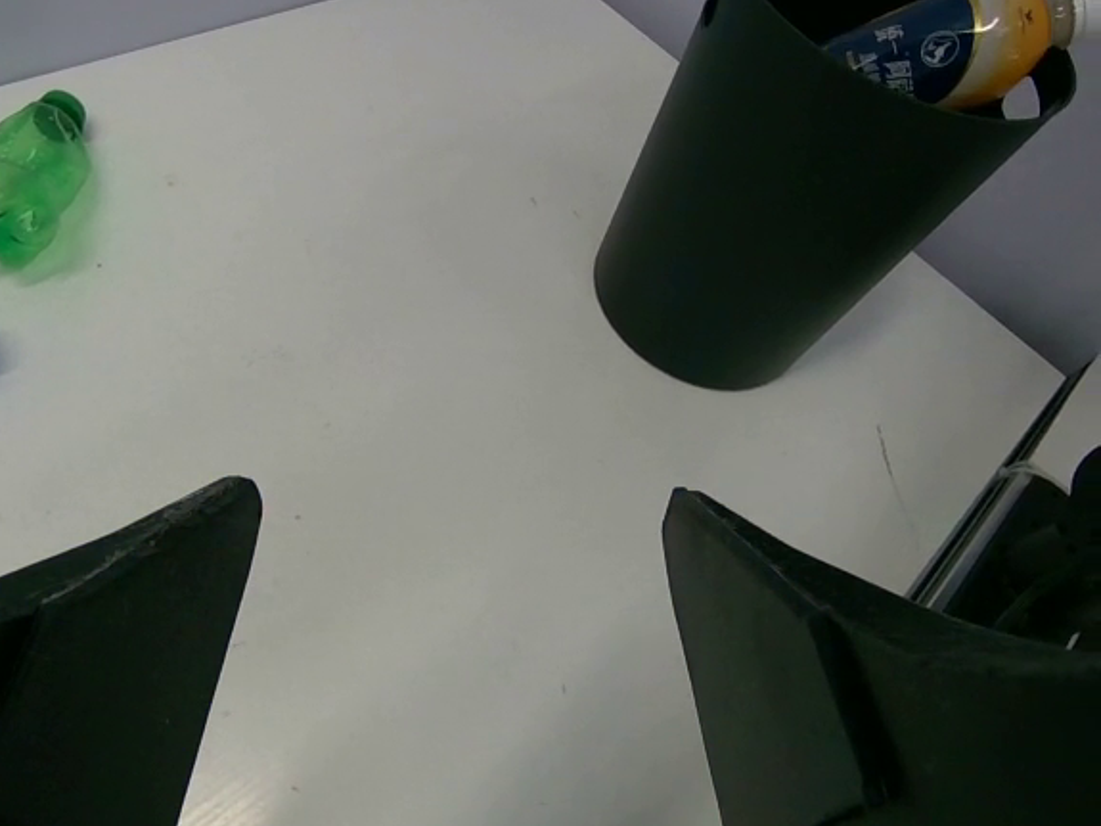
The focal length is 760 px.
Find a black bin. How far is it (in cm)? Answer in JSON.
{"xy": [787, 179], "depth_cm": 40.2}
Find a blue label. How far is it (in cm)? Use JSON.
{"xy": [916, 50], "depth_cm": 40.0}
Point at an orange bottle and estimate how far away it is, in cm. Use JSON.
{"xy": [958, 46], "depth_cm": 39.3}
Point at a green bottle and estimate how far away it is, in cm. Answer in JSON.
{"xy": [4, 198], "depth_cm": 43.0}
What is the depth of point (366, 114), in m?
0.63
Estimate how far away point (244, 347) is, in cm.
48.5
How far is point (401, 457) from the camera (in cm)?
46.9
